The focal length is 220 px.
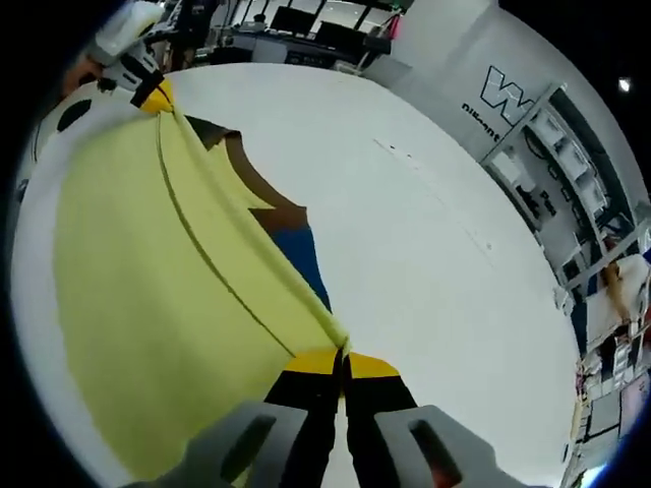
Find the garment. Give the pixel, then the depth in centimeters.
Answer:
(163, 285), 9.4 centimeters

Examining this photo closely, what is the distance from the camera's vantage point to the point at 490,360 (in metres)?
0.17

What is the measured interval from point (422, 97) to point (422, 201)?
8.003 ft

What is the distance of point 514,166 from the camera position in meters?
1.25

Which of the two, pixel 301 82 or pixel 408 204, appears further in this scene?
pixel 301 82

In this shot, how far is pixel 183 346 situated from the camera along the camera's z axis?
85 mm

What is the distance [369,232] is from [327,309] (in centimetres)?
8.8

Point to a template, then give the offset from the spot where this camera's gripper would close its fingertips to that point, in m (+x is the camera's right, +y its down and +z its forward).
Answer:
(290, 239), offset (-0.044, -0.066, 0.015)

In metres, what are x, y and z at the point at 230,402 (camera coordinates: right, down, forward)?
(-0.056, 0.077, 0.082)

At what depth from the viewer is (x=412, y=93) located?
182.2cm

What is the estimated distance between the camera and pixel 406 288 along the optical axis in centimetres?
17.3

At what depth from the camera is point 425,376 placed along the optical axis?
5.39 inches

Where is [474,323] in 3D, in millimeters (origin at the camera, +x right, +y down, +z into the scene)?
(145, 74, 189)

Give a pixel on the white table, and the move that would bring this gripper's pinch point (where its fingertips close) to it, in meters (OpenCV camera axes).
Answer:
(427, 234), offset (0.088, -0.078, 0.098)

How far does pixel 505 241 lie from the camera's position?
35.9 centimetres

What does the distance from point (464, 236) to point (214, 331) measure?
307mm

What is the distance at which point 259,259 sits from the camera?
127 millimetres

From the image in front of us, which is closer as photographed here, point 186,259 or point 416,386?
point 186,259

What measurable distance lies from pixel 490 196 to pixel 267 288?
61.9 cm

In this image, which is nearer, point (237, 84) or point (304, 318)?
point (304, 318)
